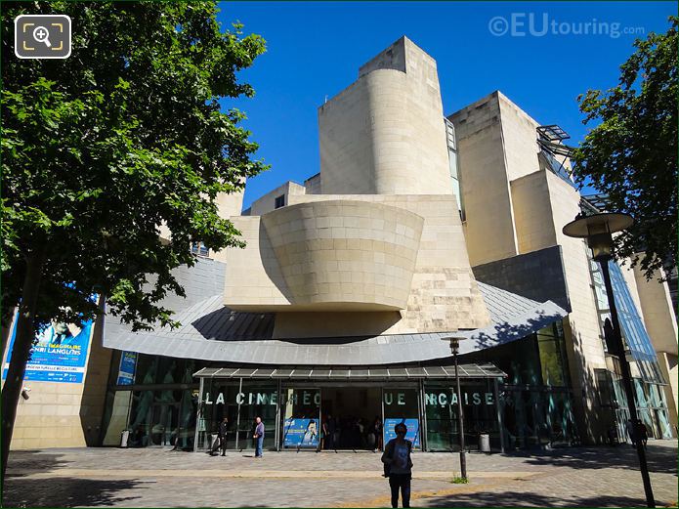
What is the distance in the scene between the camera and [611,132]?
18.7 m

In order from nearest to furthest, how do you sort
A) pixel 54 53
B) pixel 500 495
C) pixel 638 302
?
1. pixel 54 53
2. pixel 500 495
3. pixel 638 302

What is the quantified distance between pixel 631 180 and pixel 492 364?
11.4 m

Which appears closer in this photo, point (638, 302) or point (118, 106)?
point (118, 106)

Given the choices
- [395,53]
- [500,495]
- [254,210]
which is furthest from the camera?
[254,210]

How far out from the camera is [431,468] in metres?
17.2

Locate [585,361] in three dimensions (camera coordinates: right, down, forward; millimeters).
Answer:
(16911, 7382, 31531)

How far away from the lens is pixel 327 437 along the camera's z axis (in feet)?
78.2

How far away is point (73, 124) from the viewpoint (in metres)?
9.41

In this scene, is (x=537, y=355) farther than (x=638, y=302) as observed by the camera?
No

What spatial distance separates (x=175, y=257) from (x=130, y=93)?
419 cm

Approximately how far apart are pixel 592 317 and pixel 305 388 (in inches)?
918

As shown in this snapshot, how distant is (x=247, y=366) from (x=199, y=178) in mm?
16198

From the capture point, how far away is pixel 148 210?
11359 millimetres

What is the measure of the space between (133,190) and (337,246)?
15826 millimetres

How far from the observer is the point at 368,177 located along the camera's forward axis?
3666 centimetres

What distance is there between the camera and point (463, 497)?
11.3 meters

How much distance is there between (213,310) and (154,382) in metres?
5.74

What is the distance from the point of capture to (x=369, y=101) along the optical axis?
37406 mm

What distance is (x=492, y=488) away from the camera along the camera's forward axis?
12.6 meters

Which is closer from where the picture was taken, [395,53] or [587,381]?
[587,381]

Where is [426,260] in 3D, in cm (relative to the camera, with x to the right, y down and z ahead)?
(545, 37, 2880)

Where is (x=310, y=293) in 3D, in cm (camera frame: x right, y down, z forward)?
(-163, 217, 2555)
